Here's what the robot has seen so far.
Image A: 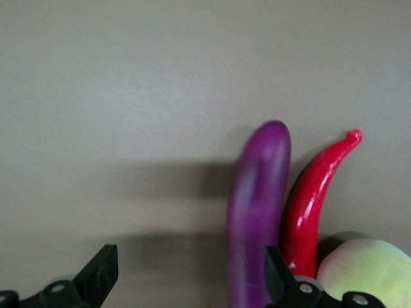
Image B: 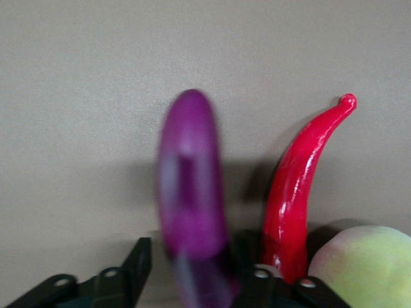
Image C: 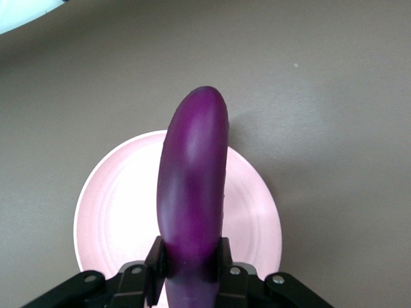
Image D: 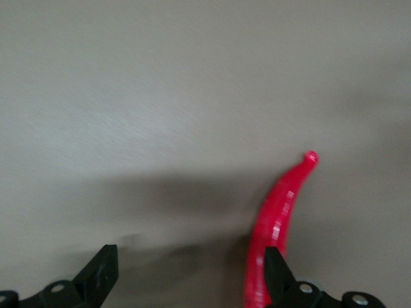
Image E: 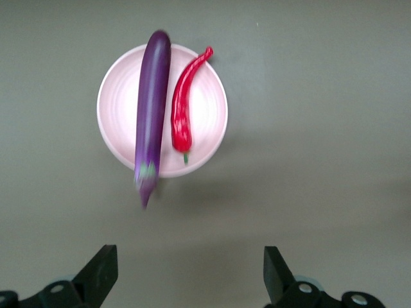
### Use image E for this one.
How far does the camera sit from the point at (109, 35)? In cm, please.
37.6 centimetres.

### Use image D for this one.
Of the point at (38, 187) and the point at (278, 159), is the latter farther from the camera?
Yes.

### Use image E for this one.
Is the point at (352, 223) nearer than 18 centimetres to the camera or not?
No.

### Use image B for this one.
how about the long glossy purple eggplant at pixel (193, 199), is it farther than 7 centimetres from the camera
Yes.

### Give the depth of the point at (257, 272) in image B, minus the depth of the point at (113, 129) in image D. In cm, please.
-6.0 centimetres.

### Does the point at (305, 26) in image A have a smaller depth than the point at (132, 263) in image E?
Yes.

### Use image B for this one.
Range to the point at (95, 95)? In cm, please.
16.7 centimetres.

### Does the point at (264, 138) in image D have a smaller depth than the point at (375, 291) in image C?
Yes.

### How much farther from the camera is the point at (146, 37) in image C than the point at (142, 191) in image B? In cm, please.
9.0 centimetres.

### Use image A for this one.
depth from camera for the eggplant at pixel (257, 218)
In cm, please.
17.7 centimetres.

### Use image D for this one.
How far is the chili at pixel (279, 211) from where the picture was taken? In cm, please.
17.6 centimetres.

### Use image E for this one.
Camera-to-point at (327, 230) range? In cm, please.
43.9 centimetres.

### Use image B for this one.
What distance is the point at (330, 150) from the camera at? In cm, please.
17.8 centimetres.

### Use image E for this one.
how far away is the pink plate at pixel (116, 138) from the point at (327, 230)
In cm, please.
39.3 centimetres.

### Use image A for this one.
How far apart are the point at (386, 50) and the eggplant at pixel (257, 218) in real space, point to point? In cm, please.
18.3 centimetres.

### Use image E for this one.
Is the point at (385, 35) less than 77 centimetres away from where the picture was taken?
Yes.

